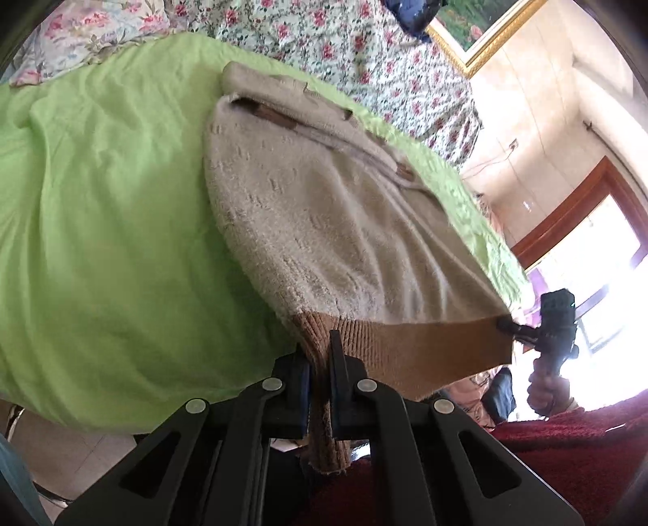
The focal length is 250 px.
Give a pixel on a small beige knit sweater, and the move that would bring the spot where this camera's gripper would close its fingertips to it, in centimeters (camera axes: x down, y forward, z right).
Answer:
(324, 219), offset (-8.6, 10.8, 0.5)

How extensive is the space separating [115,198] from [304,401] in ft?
0.549

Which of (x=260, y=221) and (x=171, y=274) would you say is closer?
(x=171, y=274)

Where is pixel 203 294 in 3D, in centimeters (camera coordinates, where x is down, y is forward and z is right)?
(1.4, 14.2, -7.1)

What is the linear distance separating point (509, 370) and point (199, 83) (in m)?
1.730

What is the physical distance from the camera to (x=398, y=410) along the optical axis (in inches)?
2.52

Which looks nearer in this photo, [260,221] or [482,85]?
[260,221]

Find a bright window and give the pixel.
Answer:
[600, 251]

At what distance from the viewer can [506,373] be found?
1.008 m

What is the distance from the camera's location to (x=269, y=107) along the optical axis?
0.995 feet

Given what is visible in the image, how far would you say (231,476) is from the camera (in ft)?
0.133

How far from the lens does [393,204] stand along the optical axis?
1.056 feet

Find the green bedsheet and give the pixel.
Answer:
(101, 243)

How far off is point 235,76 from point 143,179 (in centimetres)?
30.7

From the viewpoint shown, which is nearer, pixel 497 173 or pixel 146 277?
pixel 146 277

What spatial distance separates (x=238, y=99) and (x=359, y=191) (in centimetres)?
22.2

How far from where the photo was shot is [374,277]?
228 millimetres

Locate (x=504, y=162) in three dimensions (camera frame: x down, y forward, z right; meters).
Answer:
(-0.815, 1.356, 1.378)

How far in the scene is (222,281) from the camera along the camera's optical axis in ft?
0.502

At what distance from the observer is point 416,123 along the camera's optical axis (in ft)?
2.687
